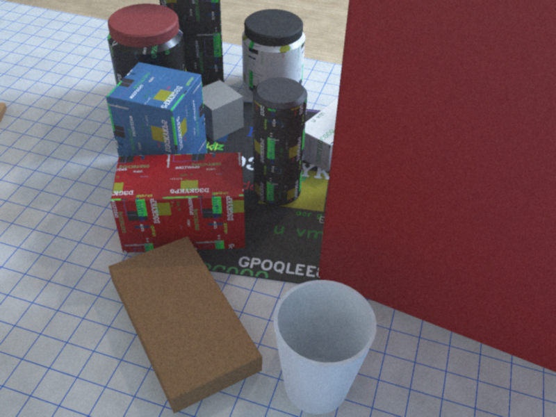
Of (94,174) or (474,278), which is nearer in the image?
(474,278)

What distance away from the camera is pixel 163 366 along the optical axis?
0.48 meters

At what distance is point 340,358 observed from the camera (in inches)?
19.55

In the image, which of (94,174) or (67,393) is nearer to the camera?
(67,393)

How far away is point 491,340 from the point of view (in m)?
0.52

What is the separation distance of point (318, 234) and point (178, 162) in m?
0.16

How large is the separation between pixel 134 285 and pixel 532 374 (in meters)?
0.36

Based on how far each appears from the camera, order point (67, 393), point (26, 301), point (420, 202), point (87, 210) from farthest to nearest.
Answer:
point (87, 210) > point (26, 301) > point (67, 393) > point (420, 202)

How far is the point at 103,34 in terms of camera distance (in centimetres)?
91.0

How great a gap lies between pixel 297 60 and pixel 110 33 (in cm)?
24.0

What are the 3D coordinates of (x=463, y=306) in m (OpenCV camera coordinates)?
(0.160, 0.085, 0.507)

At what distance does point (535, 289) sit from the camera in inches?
18.08

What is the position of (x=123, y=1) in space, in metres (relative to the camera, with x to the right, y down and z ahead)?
(-0.622, -0.831, 2.372)

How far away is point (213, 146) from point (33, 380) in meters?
0.34

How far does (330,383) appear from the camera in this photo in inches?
16.91

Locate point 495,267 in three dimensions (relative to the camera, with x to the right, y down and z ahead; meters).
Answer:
(0.171, 0.046, 0.463)

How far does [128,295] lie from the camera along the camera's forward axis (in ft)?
1.73

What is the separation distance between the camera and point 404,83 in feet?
1.30

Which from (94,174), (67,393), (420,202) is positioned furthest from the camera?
(94,174)

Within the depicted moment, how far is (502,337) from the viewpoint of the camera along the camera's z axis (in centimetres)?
51.0

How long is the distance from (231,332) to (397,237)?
0.529 feet

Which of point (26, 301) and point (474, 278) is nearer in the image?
point (474, 278)

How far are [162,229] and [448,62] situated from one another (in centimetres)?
31.7
